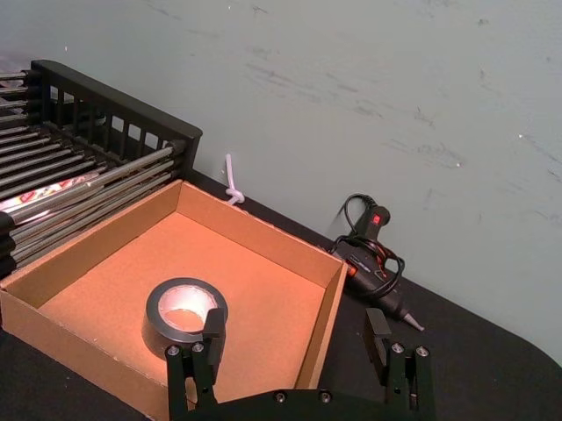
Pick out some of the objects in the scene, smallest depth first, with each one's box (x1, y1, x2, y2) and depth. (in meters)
1. cardboard box: [0, 182, 346, 420]; 0.254 m
2. gray duct tape roll: [142, 278, 227, 359]; 0.278 m

